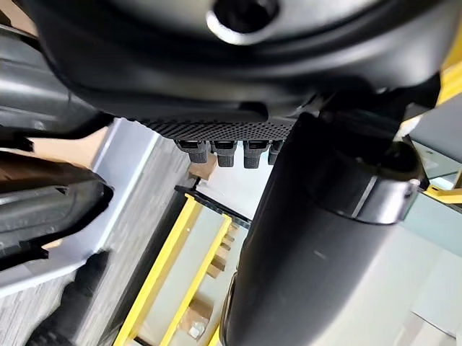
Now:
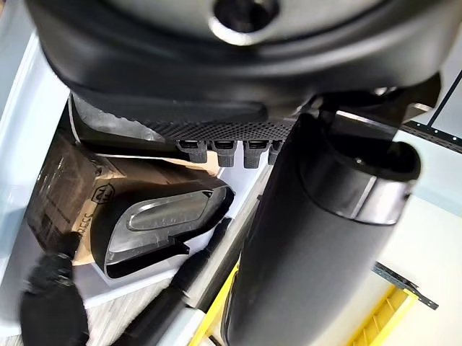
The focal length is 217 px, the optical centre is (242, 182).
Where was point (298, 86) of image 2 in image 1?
on the gripper
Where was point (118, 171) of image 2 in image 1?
out of view
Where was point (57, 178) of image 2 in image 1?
out of view
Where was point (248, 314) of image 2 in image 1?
on the gripper
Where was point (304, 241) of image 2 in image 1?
on the gripper
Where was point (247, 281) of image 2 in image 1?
on the gripper
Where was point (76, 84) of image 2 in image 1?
on the gripper
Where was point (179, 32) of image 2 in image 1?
on the gripper
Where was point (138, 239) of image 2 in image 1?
out of view
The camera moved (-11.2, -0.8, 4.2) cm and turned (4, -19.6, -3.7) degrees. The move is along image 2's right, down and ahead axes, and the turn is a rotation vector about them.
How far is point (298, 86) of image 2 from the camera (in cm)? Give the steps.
In image 1: it moves with the camera, so can't triangulate
Estimated depth ≈ 4.7 cm
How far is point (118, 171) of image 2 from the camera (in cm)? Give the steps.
In image 1: out of view, so can't triangulate
Estimated depth ≈ 26.8 cm
